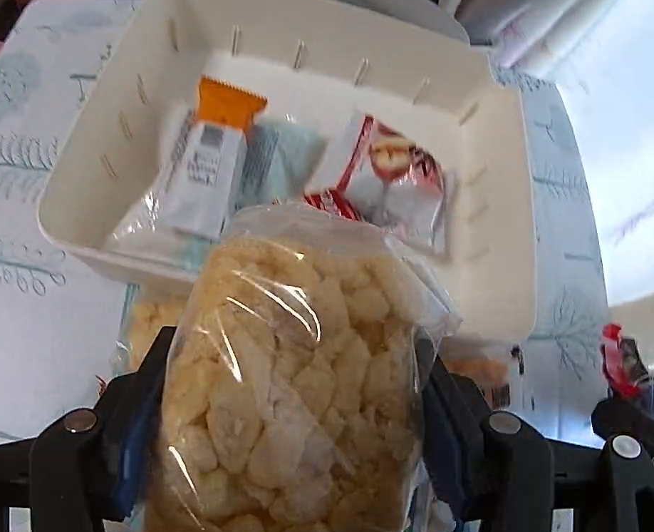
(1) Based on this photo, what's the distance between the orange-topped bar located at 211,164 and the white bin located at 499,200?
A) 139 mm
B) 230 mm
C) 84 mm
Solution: B) 230 mm
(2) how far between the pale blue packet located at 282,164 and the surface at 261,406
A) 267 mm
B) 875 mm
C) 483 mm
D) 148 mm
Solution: A) 267 mm
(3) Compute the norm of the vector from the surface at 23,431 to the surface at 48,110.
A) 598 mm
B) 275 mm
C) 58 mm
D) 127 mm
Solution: B) 275 mm
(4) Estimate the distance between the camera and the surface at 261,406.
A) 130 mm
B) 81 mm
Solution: B) 81 mm
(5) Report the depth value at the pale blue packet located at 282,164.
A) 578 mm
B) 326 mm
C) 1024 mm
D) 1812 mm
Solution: B) 326 mm
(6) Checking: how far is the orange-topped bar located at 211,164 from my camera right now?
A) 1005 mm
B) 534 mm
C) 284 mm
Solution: C) 284 mm
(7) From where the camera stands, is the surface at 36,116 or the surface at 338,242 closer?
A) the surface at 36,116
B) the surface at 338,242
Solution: B) the surface at 338,242
